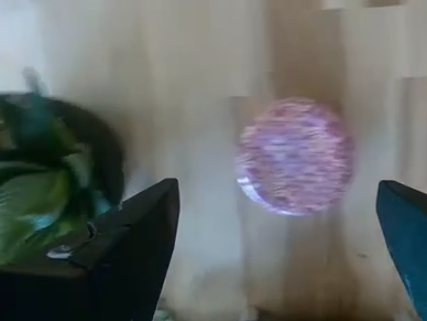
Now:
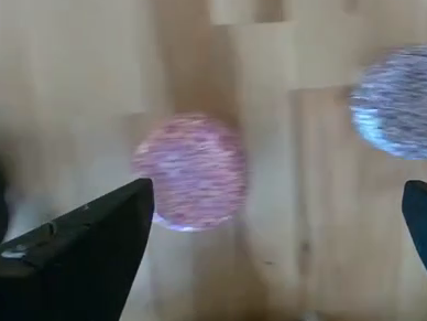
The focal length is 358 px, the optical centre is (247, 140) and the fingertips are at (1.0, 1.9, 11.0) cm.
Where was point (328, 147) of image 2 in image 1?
out of view
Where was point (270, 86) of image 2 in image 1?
[379, 73]
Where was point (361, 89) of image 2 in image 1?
out of view
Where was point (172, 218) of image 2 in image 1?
[274, 201]
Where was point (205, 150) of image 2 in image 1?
[313, 135]
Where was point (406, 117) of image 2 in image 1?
out of view
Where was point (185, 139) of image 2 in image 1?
[292, 123]
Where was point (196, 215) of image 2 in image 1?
[298, 200]
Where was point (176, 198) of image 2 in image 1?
[280, 181]
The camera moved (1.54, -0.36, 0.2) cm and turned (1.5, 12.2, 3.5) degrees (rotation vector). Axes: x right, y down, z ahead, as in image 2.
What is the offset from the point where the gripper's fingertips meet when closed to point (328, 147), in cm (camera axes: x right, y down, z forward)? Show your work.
Same point in image 1: out of view, so can't triangulate
Depth by eye: about 23.2 cm
Right of the camera = (x - centre x) * depth / focal length = (328 - 247) * 23.2 / 358 = 5.2 cm
Down from the camera = (y - centre y) * depth / focal length = (147 - 140) * 23.2 / 358 = 0.5 cm
From the fingertips = (right, down, depth) - fingertips = (5.2, 0.5, 23.2) - (1.0, 1.9, 11.0) = (4.2, -1.4, 12.2) cm
Between the fingers? no
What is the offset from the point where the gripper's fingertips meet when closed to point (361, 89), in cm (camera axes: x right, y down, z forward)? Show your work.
Same point in image 1: out of view, so can't triangulate
Depth by eye: about 19.8 cm
Right of the camera = (x - centre x) * depth / focal length = (361 - 247) * 19.8 / 358 = 6.3 cm
Down from the camera = (y - centre y) * depth / focal length = (89 - 140) * 19.8 / 358 = -2.8 cm
From the fingertips = (right, down, depth) - fingertips = (6.3, -2.8, 19.8) - (1.0, 1.9, 11.0) = (5.3, -4.7, 8.8) cm
Between the fingers? no
